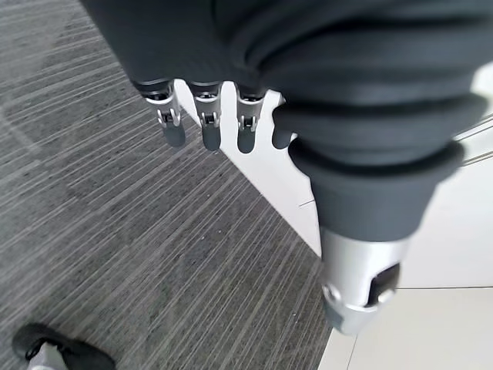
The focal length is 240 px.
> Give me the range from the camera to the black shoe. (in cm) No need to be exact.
The black shoe sits about 45 centimeters away.
